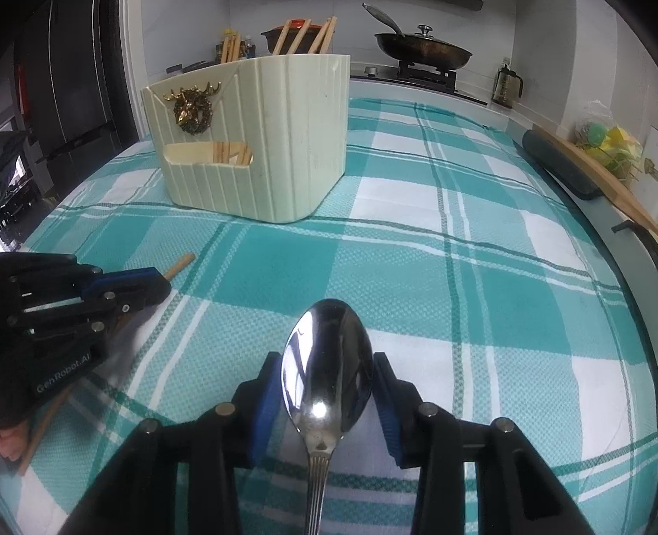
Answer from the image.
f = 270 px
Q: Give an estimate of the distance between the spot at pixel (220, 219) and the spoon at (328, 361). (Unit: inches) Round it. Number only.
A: 6
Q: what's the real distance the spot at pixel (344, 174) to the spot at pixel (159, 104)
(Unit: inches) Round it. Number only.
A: 7
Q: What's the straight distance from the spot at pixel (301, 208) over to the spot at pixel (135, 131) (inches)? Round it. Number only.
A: 32
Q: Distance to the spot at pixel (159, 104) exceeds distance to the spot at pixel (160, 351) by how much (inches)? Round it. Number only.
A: 1
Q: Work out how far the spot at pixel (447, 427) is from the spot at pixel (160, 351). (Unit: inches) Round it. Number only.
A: 6
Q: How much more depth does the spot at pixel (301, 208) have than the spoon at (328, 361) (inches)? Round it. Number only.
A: 4
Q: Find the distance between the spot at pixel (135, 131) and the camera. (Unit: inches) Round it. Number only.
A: 23
